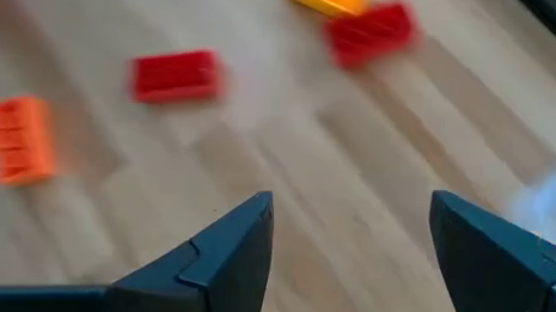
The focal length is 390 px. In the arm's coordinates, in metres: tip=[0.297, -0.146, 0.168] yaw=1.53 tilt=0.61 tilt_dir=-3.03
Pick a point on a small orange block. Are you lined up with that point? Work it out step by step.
Small orange block: at (18, 132)
Going straight down, the gripper lands at: (361, 226)
Error right in the image ≈ -0.260 m
Error up in the image ≈ 0.070 m
Image right, in the arm's axes = (cos(yaw), sin(yaw)) = (cos(1.53), sin(1.53)) = (0.041, 0.999)
Image up, in the arm's axes = (-sin(yaw), cos(yaw)) = (-0.999, 0.041)
Move = error right × image right + error up × image up = -0.260 × (0.041, 0.999) + 0.070 × (-0.999, 0.041) = (-0.081, -0.257) m
Goal = tip + move = (0.297, -0.146) + (-0.081, -0.257) = (0.216, -0.403) m
Distance to move = √((-0.081)² + (-0.257)²) = 0.269 m
Lined up (within 0.02 m)? 0.269 ≥ 0.02, so no
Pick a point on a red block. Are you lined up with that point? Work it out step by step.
Red block: at (374, 32)
Going straight down, the gripper lands at: (361, 226)
Error right in the image ≈ 0.013 m
Error up in the image ≈ 0.139 m
Image right, in the arm's axes = (cos(yaw), sin(yaw)) = (cos(1.53), sin(1.53)) = (0.041, 0.999)
Image up, in the arm's axes = (-sin(yaw), cos(yaw)) = (-0.999, 0.041)
Move = error right × image right + error up × image up = 0.013 × (0.041, 0.999) + 0.139 × (-0.999, 0.041) = (-0.138, 0.019) m
Goal = tip + move = (0.297, -0.146) + (-0.138, 0.019) = (0.159, -0.127) m
Distance to move = √((-0.138)² + 0.019²) = 0.139 m
Lined up (within 0.02 m)? 0.139 ≥ 0.02, so no
